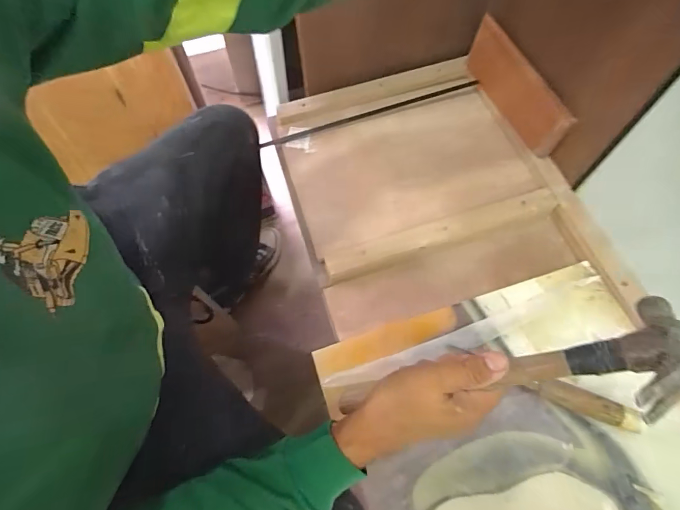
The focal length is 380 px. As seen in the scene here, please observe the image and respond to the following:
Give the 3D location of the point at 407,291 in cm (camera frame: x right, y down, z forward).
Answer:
(10.1, 5.4, 57.4)

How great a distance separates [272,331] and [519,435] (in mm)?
634

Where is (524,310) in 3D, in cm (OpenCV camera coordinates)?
(25.5, 7.7, 53.1)

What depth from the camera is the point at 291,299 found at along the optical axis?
1011 millimetres

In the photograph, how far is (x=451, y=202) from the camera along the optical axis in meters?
0.610

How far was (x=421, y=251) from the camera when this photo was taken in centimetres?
57.9

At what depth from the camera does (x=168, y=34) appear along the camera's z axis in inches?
10.41

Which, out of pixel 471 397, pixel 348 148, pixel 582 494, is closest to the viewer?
pixel 471 397

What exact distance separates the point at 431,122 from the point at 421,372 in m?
0.499

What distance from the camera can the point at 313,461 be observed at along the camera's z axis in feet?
1.117

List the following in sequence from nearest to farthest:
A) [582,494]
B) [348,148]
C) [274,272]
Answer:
[582,494], [348,148], [274,272]

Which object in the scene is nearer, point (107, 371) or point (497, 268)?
point (107, 371)

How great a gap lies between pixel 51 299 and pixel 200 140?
0.422 meters

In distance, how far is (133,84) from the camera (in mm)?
831

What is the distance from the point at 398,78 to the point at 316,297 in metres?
0.561

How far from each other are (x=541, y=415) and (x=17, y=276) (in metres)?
0.533

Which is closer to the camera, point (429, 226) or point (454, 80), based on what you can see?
point (429, 226)

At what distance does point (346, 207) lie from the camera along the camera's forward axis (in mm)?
626

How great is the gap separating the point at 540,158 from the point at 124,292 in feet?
2.017

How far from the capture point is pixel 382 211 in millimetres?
618

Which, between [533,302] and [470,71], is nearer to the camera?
[533,302]

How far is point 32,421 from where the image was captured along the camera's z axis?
22.0cm

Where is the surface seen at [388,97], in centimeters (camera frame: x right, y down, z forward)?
(8.8, -28.9, 70.7)
